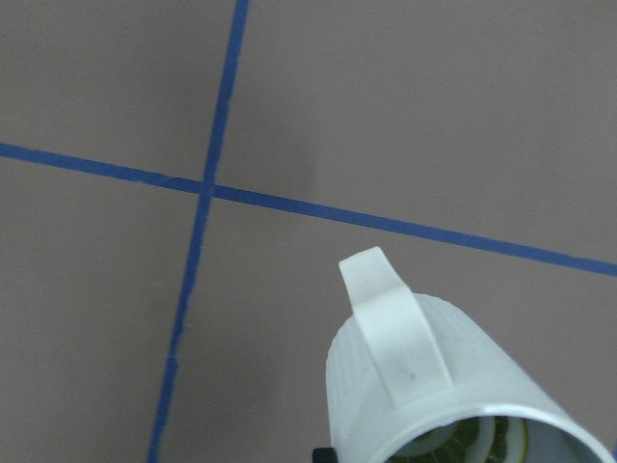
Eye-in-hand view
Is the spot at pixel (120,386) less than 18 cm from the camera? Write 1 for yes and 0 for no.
0

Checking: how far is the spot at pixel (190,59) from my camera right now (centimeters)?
Estimated at 33.1 cm.

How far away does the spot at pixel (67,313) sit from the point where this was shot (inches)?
Estimated at 13.6 in.

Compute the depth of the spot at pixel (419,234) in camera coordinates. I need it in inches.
13.9 in from the camera.

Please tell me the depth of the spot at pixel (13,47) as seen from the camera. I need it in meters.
Looks like 0.322 m.

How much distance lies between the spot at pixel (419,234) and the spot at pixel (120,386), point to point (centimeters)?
About 26.5 cm apart.

